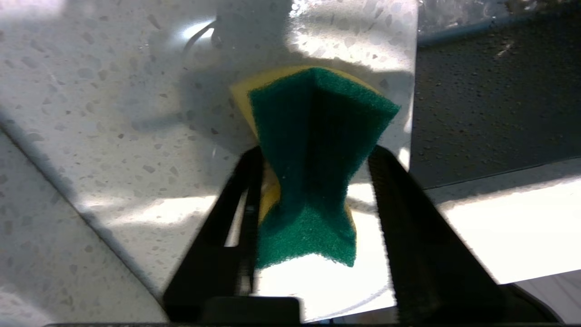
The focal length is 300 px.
Prompt: Which has more distance from the camera: the point at (554, 17) or the point at (466, 91)?
Response: point at (554, 17)

Prompt: Are the camera and the point at (431, 75) separated by more than 0.5 m?
Response: No.

Prompt: Could you work out the distance between the point at (466, 91) and the point at (552, 86)? [m]
Response: 0.066

Prompt: How much distance separates the camera from the point at (552, 86)? [m]
Response: 0.234

Prompt: Guess how far the point at (519, 78) is from the lens. [m]
Response: 0.244

Prompt: Estimate depth: the point at (499, 54). [m]
Response: 0.265

Prompt: please estimate depth for the point at (469, 82)
[m]
Response: 0.247

